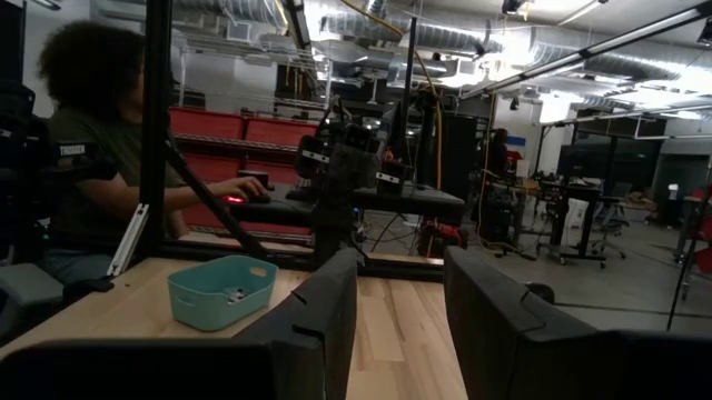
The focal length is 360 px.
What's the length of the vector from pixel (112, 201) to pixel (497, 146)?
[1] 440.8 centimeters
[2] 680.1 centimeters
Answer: 1
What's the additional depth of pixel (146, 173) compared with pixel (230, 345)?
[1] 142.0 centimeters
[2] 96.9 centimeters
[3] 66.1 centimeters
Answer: 3
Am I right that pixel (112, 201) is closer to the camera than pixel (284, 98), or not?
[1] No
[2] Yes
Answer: 2
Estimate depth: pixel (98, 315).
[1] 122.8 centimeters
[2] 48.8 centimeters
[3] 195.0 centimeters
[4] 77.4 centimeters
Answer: 2
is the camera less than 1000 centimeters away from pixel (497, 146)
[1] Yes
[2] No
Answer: 1
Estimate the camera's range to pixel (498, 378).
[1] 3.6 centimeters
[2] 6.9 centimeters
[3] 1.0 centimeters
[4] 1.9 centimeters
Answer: 2
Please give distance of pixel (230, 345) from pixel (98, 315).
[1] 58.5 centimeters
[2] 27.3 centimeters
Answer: 1
